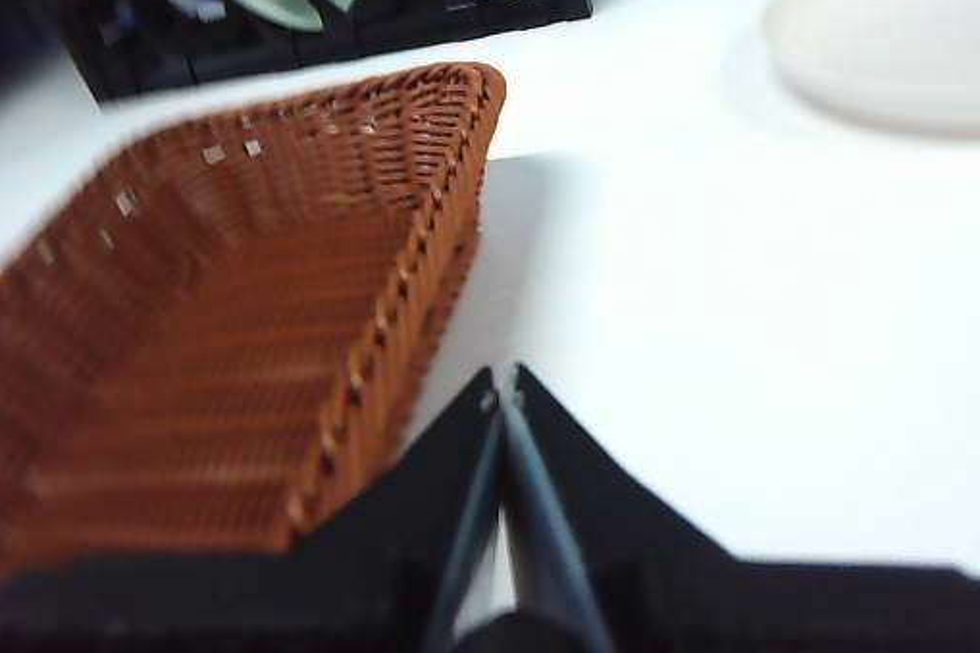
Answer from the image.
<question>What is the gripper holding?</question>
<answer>Nothing</answer>
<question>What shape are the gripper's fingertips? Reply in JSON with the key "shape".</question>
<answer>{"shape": "pointed"}</answer>
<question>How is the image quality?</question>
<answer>The image is rather blurry, and the white surface looks overexposed.</answer>
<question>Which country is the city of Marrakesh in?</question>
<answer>Marrakesh is in Morocco.</answer>
<question>Does the TCP fall short of the white plate at [952, 14] after 73 centimetres along its heading?</question>
<answer>No</answer>
